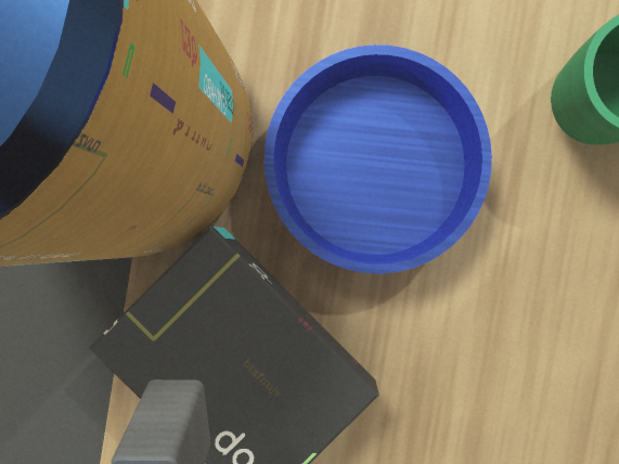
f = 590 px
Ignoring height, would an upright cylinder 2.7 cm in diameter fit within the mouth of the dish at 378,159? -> Yes
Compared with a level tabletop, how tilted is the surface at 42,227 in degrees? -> 90
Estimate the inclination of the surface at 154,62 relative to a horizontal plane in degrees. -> 90
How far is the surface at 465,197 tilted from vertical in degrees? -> 12
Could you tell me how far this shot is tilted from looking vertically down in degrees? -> 3
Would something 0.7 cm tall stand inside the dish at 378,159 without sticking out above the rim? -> Yes
